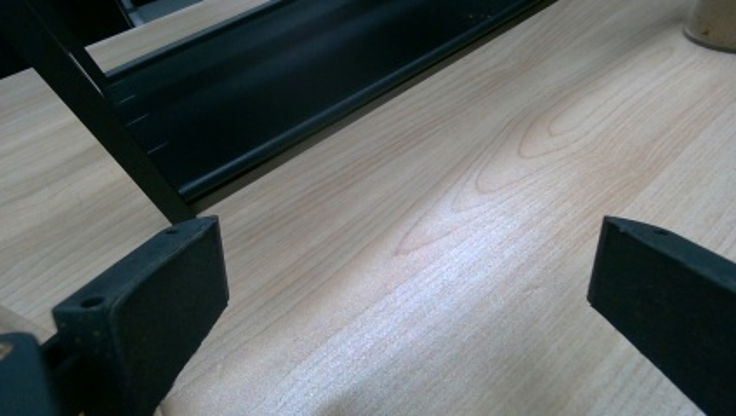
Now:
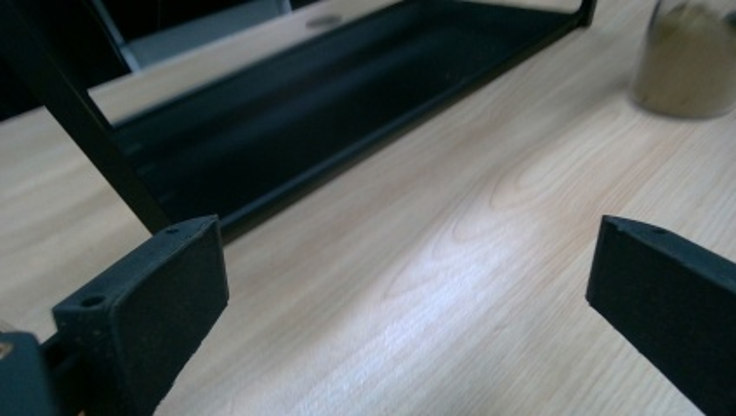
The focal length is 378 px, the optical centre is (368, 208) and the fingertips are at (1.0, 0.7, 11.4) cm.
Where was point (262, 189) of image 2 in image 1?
[262, 138]
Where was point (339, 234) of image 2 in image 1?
[346, 185]
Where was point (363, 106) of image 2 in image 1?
[376, 49]
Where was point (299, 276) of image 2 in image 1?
[300, 230]
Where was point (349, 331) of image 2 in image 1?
[356, 290]
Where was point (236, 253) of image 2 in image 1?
[233, 206]
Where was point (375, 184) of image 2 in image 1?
[388, 131]
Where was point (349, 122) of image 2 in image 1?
[360, 66]
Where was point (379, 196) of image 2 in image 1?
[392, 144]
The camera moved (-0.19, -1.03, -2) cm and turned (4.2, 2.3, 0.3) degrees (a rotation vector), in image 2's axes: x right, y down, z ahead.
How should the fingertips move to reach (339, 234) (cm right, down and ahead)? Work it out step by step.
In image 1: (346, 185)
Lens distortion: small
Without the rotation = (346, 185) rotated by (-4.2, -2.3, -0.3) degrees = (331, 213)
Parallax in y = 213 - 234 = -21 px
Pixels from centre = 213 - 208 = 5 px
Depth = (focal length * move down - pixels from centre * move ahead) / parallax = (378 * (-1.03) - 5 * (-2)) / (-21) = (-389.34 - (-10)) / (-21) = -379.34 / (-21) = 18.1 cm
Right of the camera = (x - centre x) * depth / focal length = (339 - 368) * 18.1 / 378 = -1.4 cm
Down from the camera = (y - centre y) * depth / focal length = (234 - 208) * 18.1 / 378 = 1.2 cm
Offset = (right, down, depth) - fingertips = (-1.4, 1.2, 18.1) - (1.0, 0.7, 11.4) = (-2.4, 0.5, 6.7) cm
Between the fingers? no
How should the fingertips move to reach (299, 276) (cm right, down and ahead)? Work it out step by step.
In image 1: (300, 230)
Lens distortion: small
Without the rotation = (300, 230) rotated by (-4.2, -2.3, -0.3) degrees = (284, 259)
Parallax in y = 259 - 276 = -17 px
Pixels from centre = 259 - 208 = 51 px
Depth = (focal length * move down - pixels from centre * move ahead) / parallax = (378 * (-1.03) - 51 * (-2)) / (-17) = (-389.34 - (-102)) / (-17) = -287.34 / (-17) = 16.9 cm
Right of the camera = (x - centre x) * depth / focal length = (299 - 368) * 16.9 / 378 = -3.1 cm
Down from the camera = (y - centre y) * depth / focal length = (276 - 208) * 16.9 / 378 = 3.0 cm
Offset = (right, down, depth) - fingertips = (-3.1, 3.0, 16.9) - (1.0, 0.7, 11.4) = (-4.1, 2.3, 5.5) cm
Between the fingers? no
